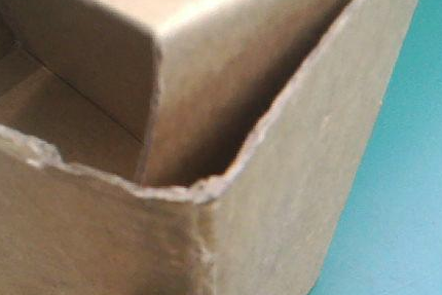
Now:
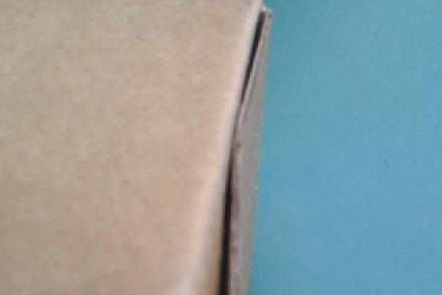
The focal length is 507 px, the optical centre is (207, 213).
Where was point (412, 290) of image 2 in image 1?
out of view
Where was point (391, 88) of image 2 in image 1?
out of view
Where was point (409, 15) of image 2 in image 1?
out of view
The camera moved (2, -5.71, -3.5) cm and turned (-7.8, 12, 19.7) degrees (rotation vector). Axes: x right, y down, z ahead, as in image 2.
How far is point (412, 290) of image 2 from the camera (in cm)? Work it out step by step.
Same point in image 1: out of view, so can't triangulate
Estimated depth ≈ 30.1 cm
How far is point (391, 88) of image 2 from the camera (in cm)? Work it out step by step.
Same point in image 1: out of view, so can't triangulate
Estimated depth ≈ 33.7 cm
